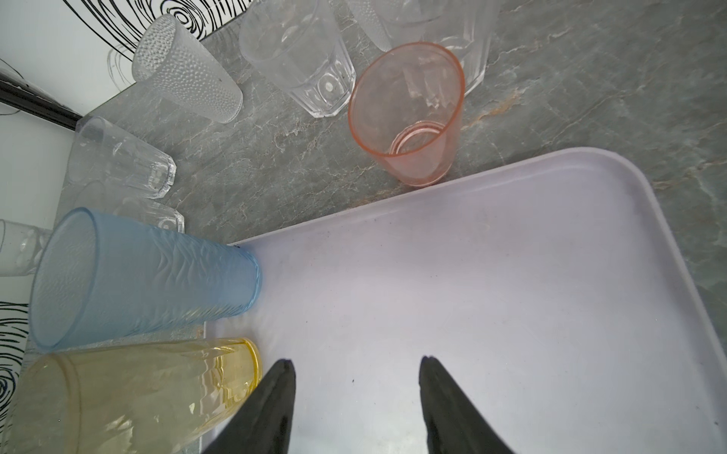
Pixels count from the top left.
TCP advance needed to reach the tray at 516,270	85 mm
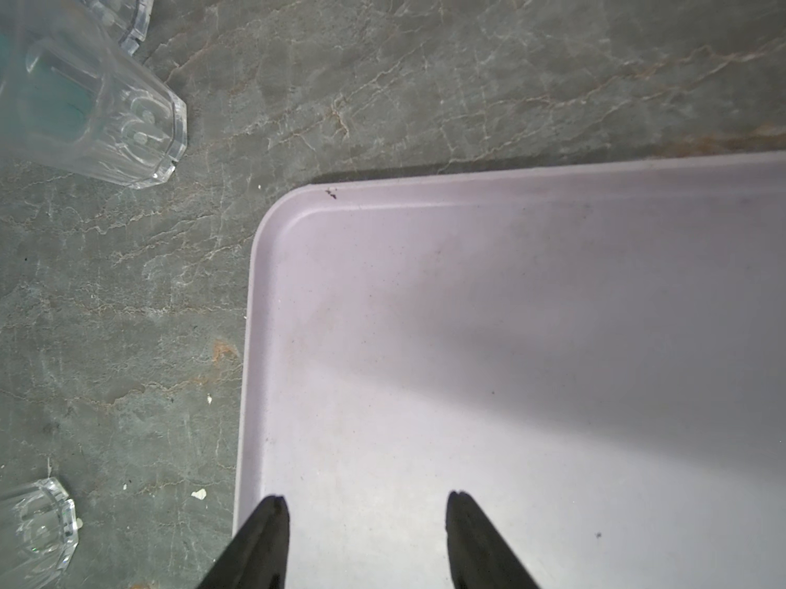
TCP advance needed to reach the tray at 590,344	59 mm
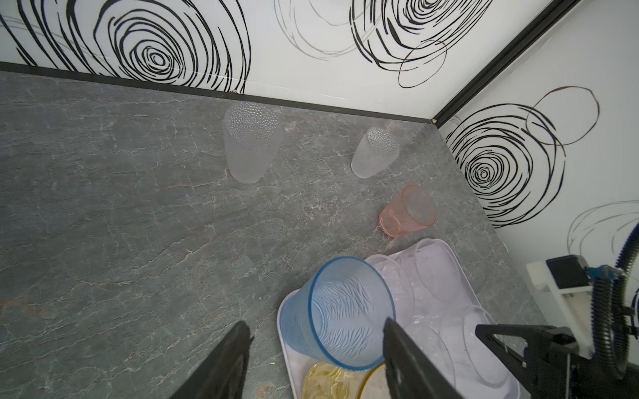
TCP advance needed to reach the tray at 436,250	306 mm
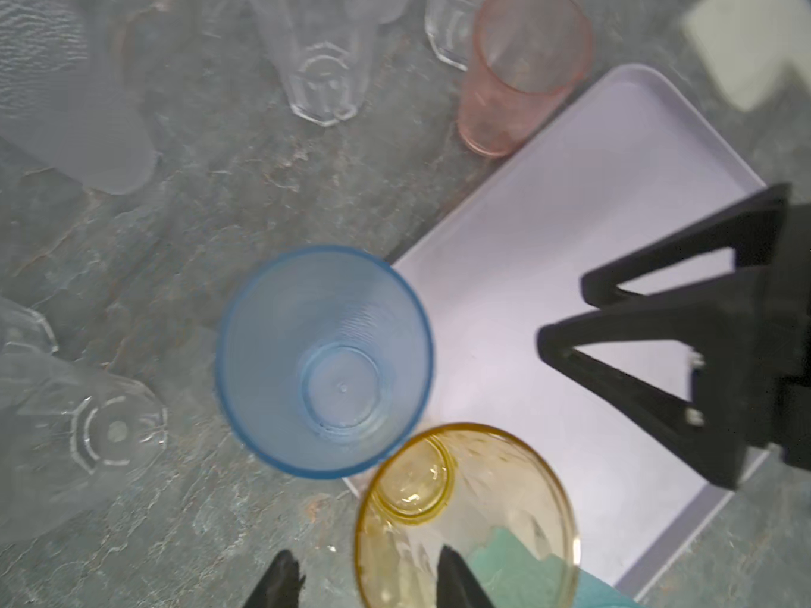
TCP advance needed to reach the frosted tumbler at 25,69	203 mm
